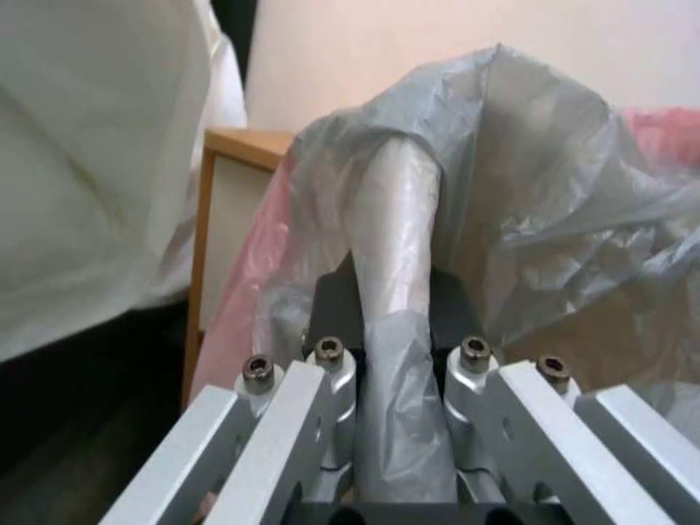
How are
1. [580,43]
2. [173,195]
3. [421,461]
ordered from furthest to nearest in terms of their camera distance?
[580,43]
[173,195]
[421,461]

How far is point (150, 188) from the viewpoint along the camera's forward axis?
0.226 metres

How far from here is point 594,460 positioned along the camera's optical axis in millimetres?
63

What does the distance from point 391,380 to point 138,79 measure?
18.8cm

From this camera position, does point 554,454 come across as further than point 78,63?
No

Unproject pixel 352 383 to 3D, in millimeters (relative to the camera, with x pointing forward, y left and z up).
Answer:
(97, -1, -25)

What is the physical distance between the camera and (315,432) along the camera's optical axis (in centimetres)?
8.3

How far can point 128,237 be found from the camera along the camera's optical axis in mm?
235

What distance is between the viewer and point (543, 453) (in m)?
0.070

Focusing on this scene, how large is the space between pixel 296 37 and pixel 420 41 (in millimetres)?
222

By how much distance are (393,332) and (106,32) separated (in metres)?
0.182

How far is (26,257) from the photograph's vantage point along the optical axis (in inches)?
7.72

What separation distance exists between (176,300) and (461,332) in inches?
17.84

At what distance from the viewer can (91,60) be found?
179 mm

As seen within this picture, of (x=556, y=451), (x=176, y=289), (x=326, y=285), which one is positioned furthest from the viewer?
(x=176, y=289)

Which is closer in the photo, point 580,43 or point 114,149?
point 114,149

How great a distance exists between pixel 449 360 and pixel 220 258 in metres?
0.325

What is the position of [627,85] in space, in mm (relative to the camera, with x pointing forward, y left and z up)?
(561, -437, 208)

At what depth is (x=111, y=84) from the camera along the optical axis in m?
0.190

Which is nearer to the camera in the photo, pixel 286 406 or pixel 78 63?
pixel 286 406

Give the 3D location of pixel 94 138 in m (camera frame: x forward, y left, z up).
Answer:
(0.197, 0.142, 0.051)

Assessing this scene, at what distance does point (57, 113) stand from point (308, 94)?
520 mm

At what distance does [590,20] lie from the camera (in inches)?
21.80
